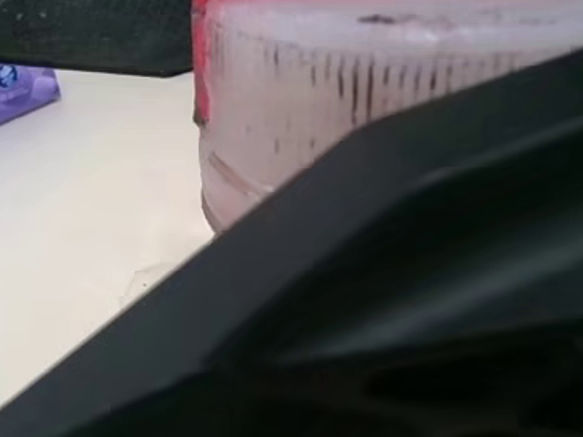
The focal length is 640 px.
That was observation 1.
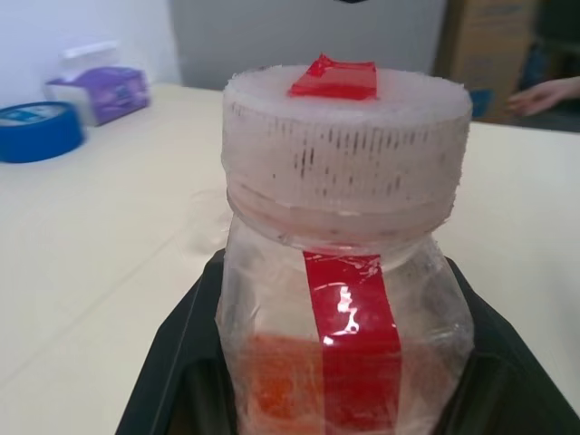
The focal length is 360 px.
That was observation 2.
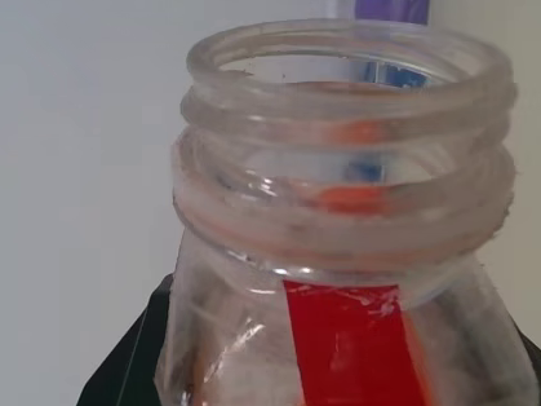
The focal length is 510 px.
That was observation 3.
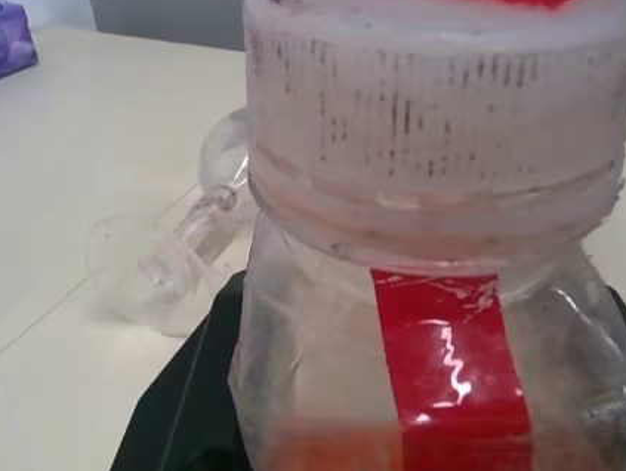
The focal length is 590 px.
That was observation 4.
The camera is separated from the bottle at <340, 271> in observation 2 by 61 millimetres.
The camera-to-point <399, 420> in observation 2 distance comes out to 63 millimetres.
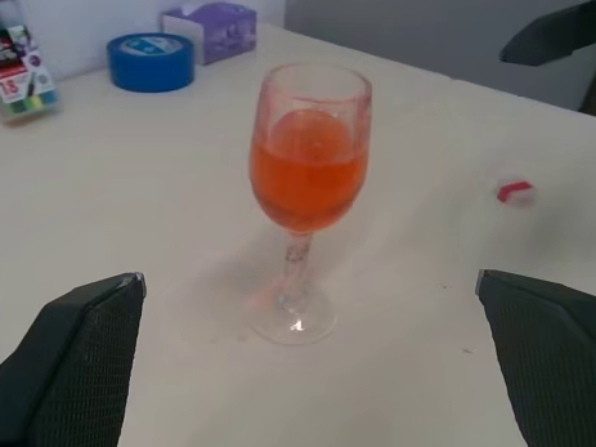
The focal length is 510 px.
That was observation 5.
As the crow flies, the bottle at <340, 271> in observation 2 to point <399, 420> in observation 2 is 29 millimetres.
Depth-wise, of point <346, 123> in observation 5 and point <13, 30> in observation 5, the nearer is point <346, 123> in observation 5.
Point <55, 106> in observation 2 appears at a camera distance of 512 millimetres.
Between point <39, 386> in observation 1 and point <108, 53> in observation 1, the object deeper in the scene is point <108, 53> in observation 1.
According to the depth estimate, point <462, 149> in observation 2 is 61 millimetres from the camera.
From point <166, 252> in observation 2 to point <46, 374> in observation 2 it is 120 millimetres.
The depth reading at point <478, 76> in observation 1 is 54 millimetres.
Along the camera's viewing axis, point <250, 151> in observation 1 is 60 millimetres out.
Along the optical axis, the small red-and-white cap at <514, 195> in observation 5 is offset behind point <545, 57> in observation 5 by 199 millimetres.
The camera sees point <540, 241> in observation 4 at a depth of 60 millimetres.
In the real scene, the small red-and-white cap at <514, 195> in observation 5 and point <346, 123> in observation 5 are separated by 312 millimetres, point to point.
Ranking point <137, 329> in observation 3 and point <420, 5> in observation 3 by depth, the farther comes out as point <420, 5> in observation 3.
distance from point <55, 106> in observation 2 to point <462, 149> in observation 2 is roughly 601 millimetres
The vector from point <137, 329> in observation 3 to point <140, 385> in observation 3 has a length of 13 millimetres.
